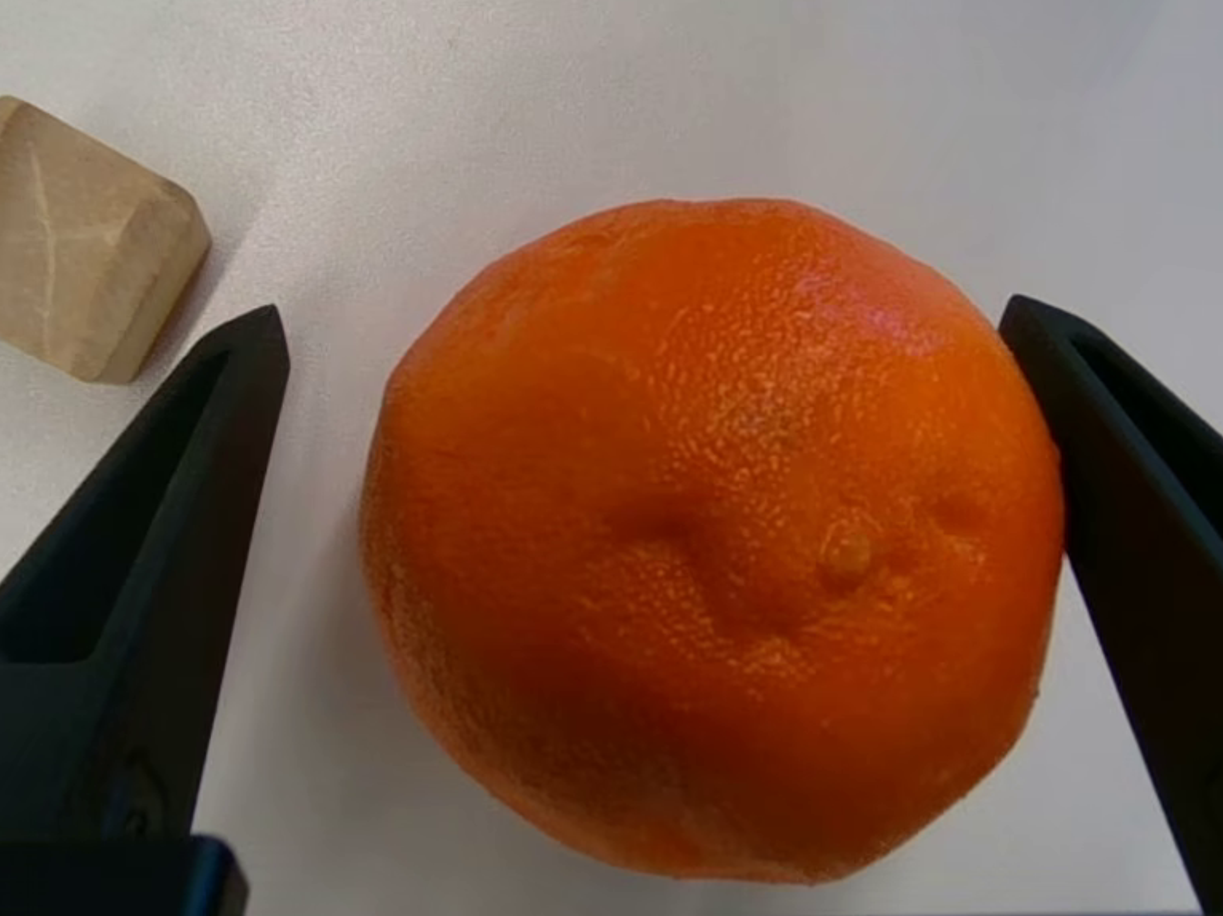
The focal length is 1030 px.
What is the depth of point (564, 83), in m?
0.157
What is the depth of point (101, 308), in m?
0.117
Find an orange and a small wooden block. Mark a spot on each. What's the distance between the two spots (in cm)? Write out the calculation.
Orange: pixel (712, 498), depth ~ 7.8 cm
Small wooden block: pixel (53, 243), depth ~ 11.4 cm
Difference across the image ~ 7.3 cm
Depth difference = 11.4 - 7.8 = 3.6 cm
Distance = sqrt(difference across the image**2 + depth difference**2) = sqrt(7.3**2 + 3.6**2) = 8.1 cm
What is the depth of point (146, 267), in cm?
11.9
